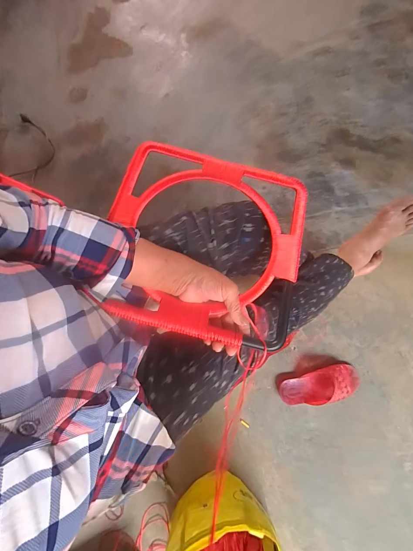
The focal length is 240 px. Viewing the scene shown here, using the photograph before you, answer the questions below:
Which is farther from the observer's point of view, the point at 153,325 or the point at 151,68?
the point at 151,68

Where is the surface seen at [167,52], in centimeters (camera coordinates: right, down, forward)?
(-18.8, -105.9, 116.4)

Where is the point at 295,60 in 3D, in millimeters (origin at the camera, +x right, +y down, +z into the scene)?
(417, -1010, 1150)

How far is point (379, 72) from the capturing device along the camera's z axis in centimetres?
112.7

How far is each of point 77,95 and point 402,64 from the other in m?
1.503

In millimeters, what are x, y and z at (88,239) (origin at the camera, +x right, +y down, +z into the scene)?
(-155, -47, 321)

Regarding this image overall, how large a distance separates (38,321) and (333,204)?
1013 mm

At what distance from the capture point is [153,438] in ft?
1.060

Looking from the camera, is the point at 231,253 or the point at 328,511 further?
the point at 328,511

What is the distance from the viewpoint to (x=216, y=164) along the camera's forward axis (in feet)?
1.524

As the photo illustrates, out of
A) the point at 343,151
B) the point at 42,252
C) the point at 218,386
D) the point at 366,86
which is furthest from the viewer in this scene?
the point at 366,86

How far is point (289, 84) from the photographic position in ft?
3.625

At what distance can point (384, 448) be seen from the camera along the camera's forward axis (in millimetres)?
667

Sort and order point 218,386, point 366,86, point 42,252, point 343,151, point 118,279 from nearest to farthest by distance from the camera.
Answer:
point 42,252 < point 118,279 < point 218,386 < point 343,151 < point 366,86

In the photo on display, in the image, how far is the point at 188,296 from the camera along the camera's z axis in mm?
377

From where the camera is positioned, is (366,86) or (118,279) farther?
(366,86)

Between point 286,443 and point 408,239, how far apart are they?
30.42 inches

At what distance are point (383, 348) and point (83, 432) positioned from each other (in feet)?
2.712

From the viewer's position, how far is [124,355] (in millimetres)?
319

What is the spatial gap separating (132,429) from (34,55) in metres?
1.571

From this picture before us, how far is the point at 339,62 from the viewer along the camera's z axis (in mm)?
1139

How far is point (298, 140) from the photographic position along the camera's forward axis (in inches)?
40.45

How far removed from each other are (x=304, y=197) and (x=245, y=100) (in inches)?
35.29
